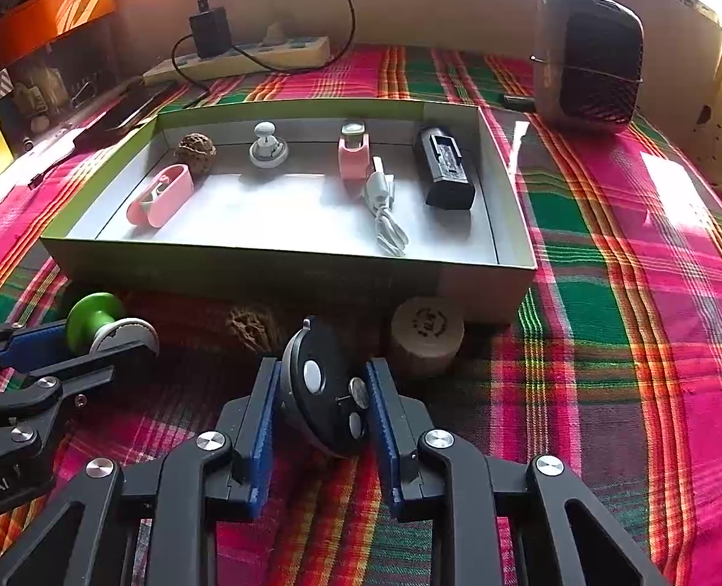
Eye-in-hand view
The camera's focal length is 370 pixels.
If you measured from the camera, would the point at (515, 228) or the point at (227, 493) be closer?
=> the point at (227, 493)
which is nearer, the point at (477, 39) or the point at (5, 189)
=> the point at (5, 189)
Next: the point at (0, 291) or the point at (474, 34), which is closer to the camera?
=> the point at (0, 291)
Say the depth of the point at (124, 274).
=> roughly 15.5 centimetres
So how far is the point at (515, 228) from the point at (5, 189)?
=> roughly 50.4 centimetres
